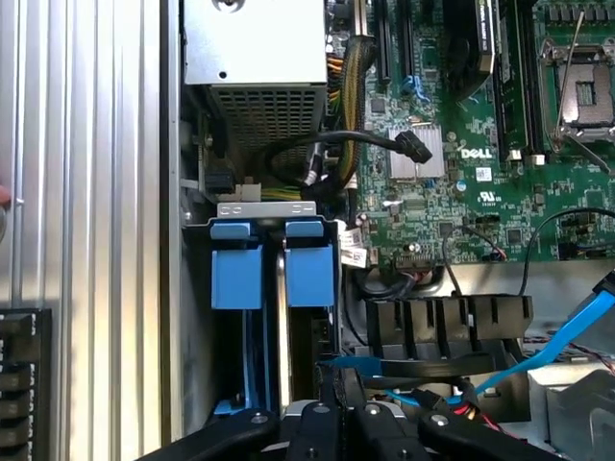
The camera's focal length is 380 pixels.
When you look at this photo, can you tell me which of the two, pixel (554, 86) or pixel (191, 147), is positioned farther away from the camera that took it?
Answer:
pixel (554, 86)
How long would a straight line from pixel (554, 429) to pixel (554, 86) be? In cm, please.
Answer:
27.7
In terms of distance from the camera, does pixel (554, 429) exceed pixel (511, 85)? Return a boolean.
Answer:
false
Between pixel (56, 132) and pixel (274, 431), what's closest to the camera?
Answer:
pixel (274, 431)
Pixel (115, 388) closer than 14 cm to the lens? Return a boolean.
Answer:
false
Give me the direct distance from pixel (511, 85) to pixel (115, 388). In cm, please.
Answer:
41.3
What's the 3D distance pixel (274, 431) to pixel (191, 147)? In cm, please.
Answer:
13.1
